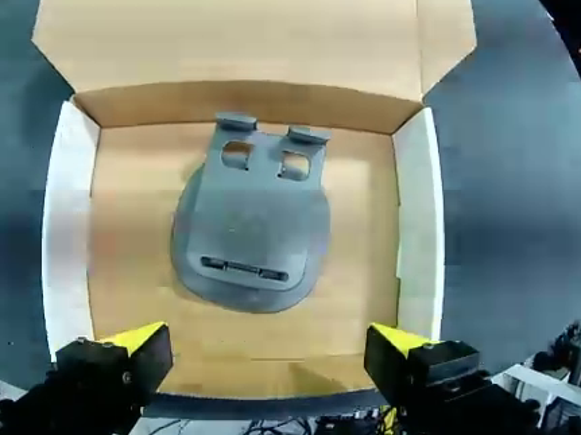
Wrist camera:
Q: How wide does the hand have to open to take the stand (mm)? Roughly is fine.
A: About 78 millimetres.
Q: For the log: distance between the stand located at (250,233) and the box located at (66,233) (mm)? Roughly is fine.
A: About 106 millimetres.
